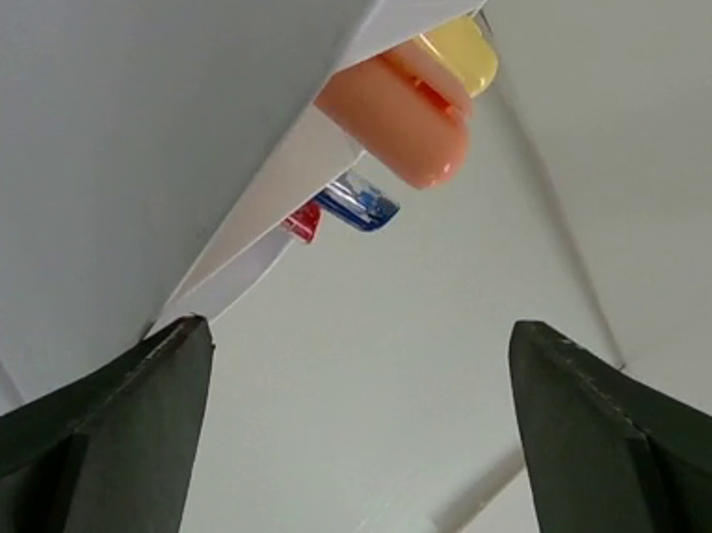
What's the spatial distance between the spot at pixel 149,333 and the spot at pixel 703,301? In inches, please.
19.4 in
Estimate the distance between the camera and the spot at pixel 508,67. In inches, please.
22.6 in
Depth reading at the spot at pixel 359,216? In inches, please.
7.9 in
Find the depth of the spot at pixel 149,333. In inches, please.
5.0 in
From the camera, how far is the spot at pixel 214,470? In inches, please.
20.6 in
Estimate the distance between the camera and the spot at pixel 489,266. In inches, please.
23.4 in
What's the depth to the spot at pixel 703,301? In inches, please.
20.8 in
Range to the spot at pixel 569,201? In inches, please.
23.5 in
